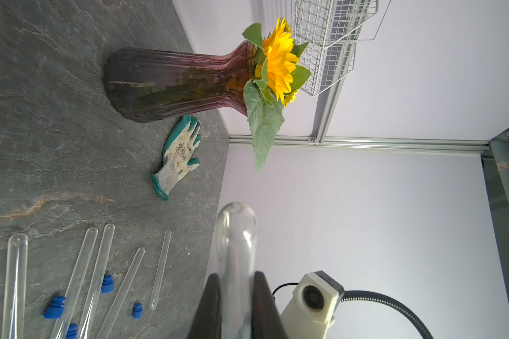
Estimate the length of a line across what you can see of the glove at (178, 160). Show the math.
Physical span ≈ 20.4 cm
Opposite edges: (161, 199), (197, 121)
Apparent span = √((197 - 161)² + (199 - 121)²) = 86 px
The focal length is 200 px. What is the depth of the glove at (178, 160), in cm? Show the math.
Depth = focal length × physical span / apparent span = 200 × 20.4 / 86 = 47.4 cm
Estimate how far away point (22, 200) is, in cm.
20.0
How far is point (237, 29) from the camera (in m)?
0.494
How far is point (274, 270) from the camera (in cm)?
71.5
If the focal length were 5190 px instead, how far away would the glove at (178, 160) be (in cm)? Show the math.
Depth = focal length × physical span / apparent span = 5190 × 20.4 / 86 = 1231.1 cm
